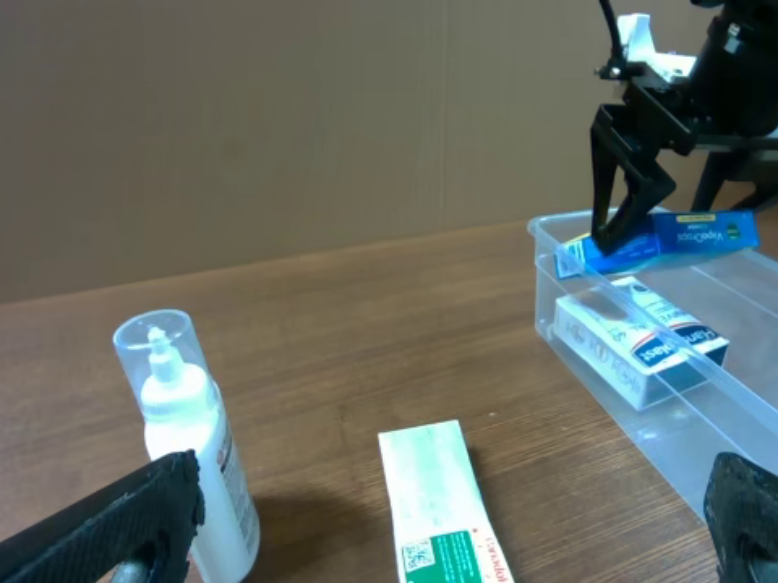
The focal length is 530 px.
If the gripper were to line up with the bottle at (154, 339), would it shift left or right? The bottle at (154, 339)? left.
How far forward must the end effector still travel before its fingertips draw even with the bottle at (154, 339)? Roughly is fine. Estimated 4 inches.
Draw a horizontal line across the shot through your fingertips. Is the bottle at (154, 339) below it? No.
